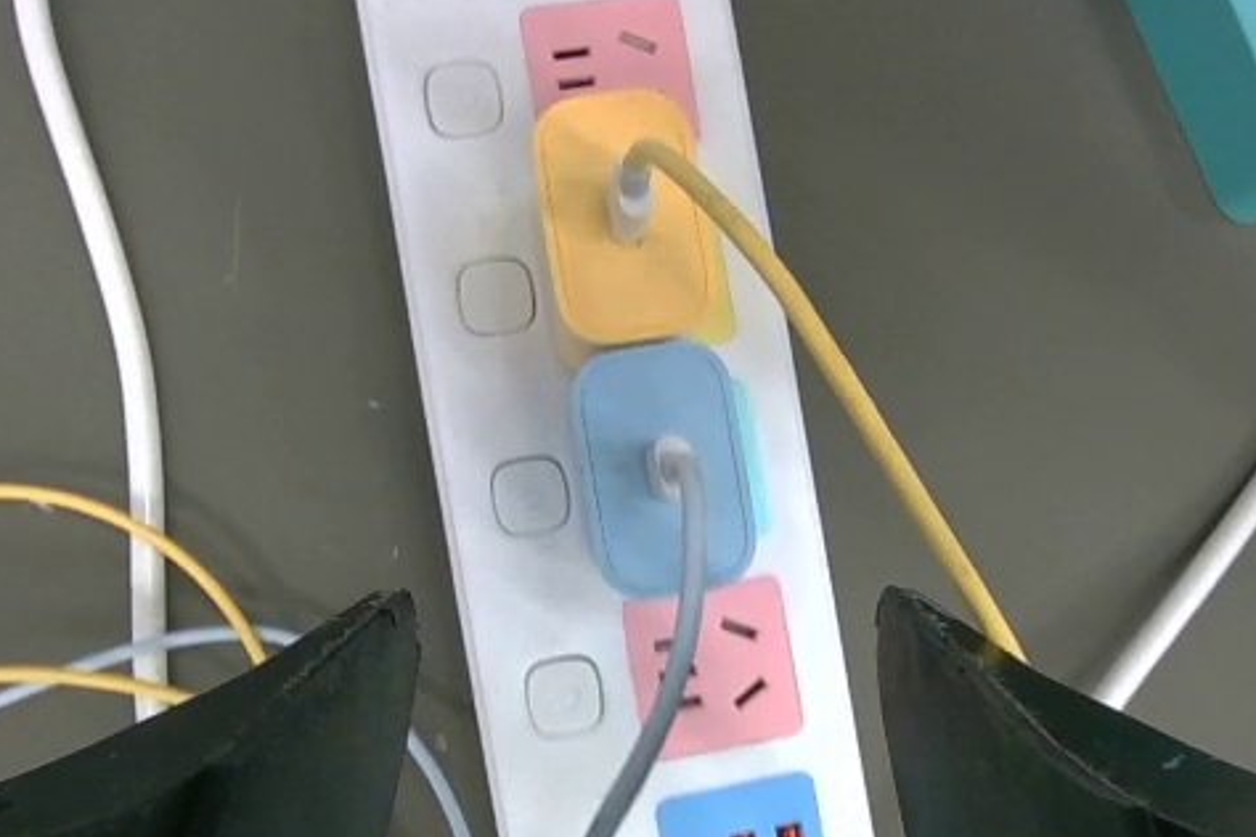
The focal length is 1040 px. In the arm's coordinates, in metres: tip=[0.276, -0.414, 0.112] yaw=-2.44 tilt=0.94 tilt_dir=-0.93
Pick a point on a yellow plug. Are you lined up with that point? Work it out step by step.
Yellow plug: pixel (655, 290)
Spot straight below the gripper: (632, 609)
Gap right in the picture ≈ 0.004 m
Gap up in the picture ≈ 0.053 m
Picture right, in the arm's axes = (cos(yaw), sin(yaw)) = (cos(-2.44), sin(-2.44)) = (-0.764, -0.645)
Picture up, in the arm's axes = (-sin(yaw), cos(yaw)) = (0.645, -0.764)
Move = gap right * picture right + gap up * picture up = 0.004 * (-0.764, -0.645) + 0.053 * (0.645, -0.764) = (0.031, -0.043) m
Target = tip + move = (0.276, -0.414) + (0.031, -0.043) = (0.307, -0.457) m
Length of the move = sqrt(0.031^2 + (-0.043)^2) = 0.053 m
Lined up (within 0.02 m)? 0.053 >= 0.02, so no
